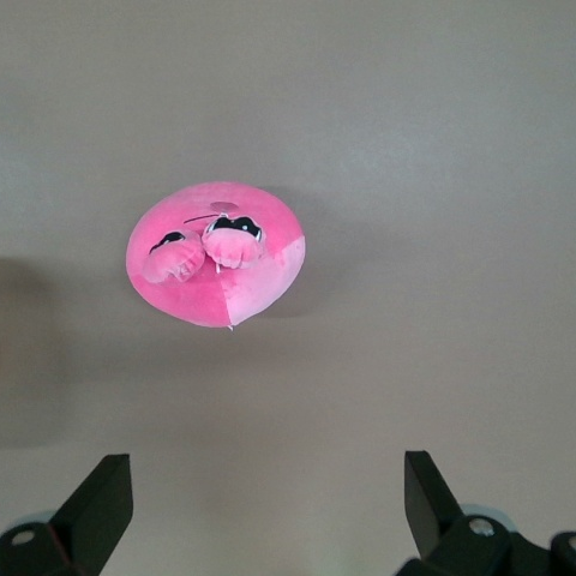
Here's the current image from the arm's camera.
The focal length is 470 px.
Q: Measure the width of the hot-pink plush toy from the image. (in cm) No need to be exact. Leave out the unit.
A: 17
